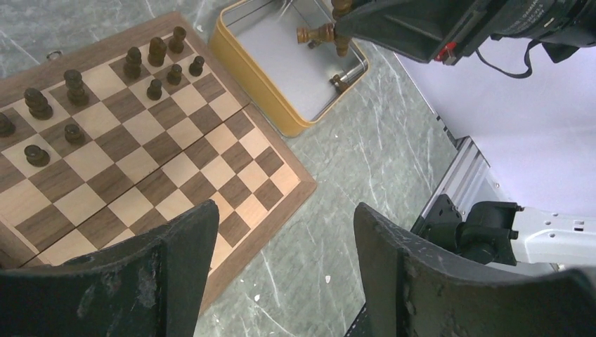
which is nearer, point [373, 289] or point [582, 203]
1: point [373, 289] 2: point [582, 203]
1
Point [140, 173] from point [373, 289], distance?
1: 0.185 meters 2: 0.279 meters
2
How much deeper does point [258, 31] sit in the image than point [140, 173]?
1: 0.145 meters 2: 0.075 meters
1
Which is further into the scene, point [284, 258] or point [216, 216]?
1: point [216, 216] 2: point [284, 258]
2
From the camera, how far is point [194, 34]?
1: 0.192 meters 2: 1.456 meters 3: 0.741 meters 4: 0.377 meters
4
